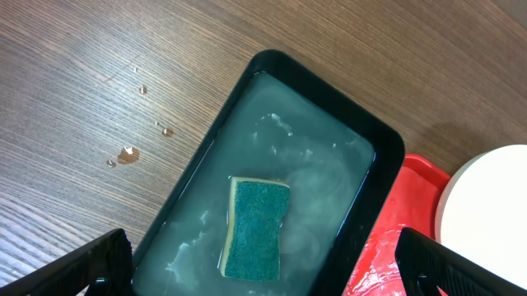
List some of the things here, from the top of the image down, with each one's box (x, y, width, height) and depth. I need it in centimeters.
1. black plastic tray: [133, 50, 271, 245]; 27.6 cm
2. white round plate: [436, 145, 91, 144]; 33.7 cm
3. red plastic tray: [343, 154, 107, 142]; 32.3 cm
4. green sponge: [220, 177, 70, 104]; 24.8 cm

